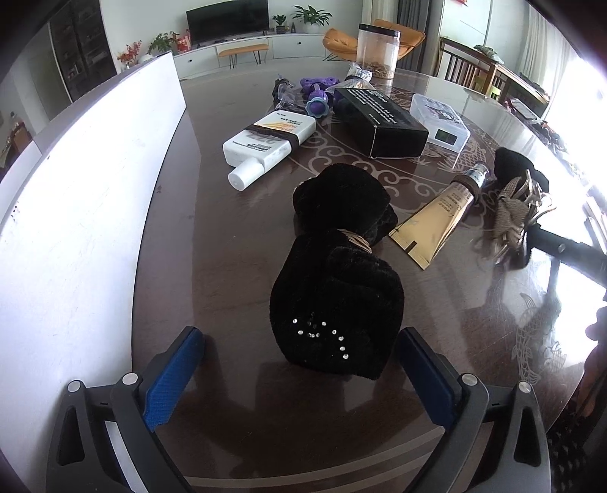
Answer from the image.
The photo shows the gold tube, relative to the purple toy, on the right.
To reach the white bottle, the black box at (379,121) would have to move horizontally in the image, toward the left.
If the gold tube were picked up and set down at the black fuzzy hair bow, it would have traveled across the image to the left.
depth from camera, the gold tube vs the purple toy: closer
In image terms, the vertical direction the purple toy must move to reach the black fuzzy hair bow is down.
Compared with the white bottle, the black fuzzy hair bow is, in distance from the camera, closer.
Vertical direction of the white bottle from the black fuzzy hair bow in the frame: up
